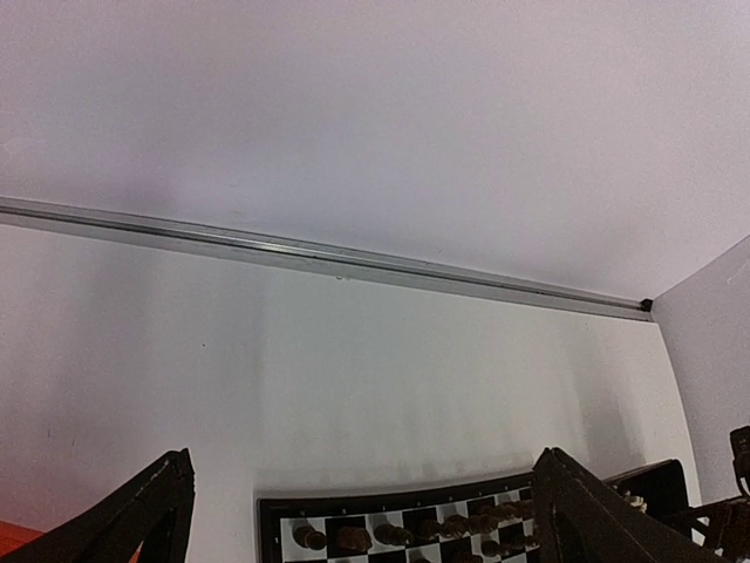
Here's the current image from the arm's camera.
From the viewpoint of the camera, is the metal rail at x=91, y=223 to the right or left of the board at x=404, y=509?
Left
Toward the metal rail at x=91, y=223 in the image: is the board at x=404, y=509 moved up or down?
Up
